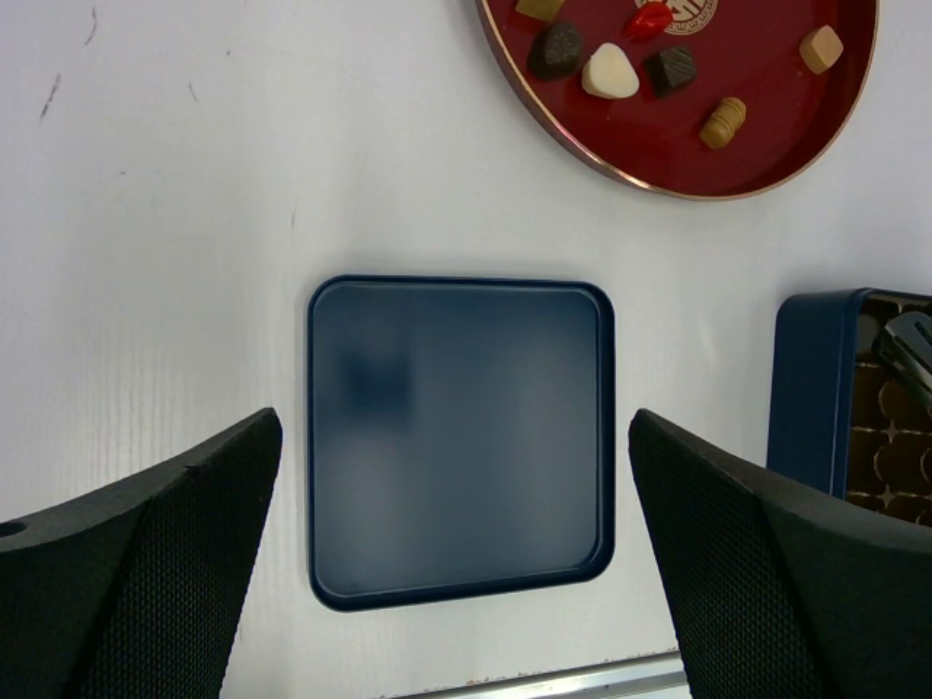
<question>Which direction and how far sideways to align the fingertips with the plate at (638, 139)? Round it.</question>
<answer>right by 0.12 meters</answer>
<question>How far must the jaws travel forward to reach the level of the plate at (638, 139)? Round it.</question>
<answer>approx. 0.26 meters</answer>
<question>Still short of the tan square at (820, 50) after the jaws advance 0.5 meters straight ahead? Return a boolean.</question>
<answer>false</answer>
<question>Could you tell me how far to the left or right the tan square at (820, 50) is from the fingers? Round it.</question>
<answer>right by 0.25 meters</answer>
